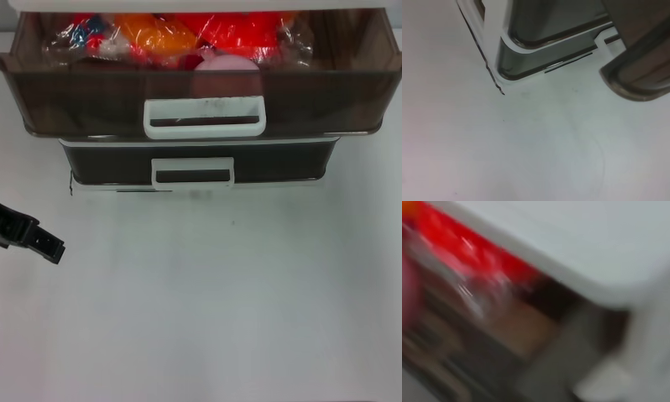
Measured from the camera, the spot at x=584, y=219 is 25 cm away.
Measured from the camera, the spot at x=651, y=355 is 31 cm away.
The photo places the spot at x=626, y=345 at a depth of 29 cm.
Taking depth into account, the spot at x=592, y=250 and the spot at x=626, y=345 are 7 cm apart.
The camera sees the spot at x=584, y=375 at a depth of 30 cm.
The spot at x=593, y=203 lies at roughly 26 cm from the camera.
